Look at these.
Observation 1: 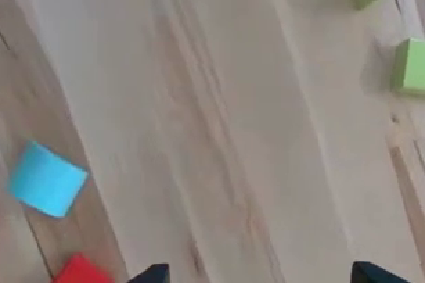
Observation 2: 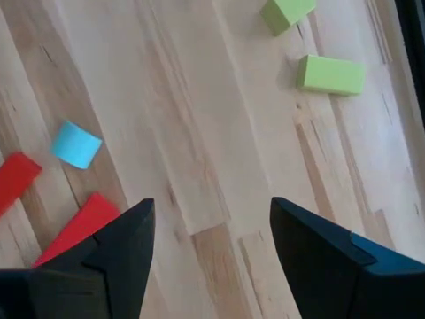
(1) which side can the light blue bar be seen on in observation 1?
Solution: left
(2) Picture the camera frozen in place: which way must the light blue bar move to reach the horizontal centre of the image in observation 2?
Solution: right
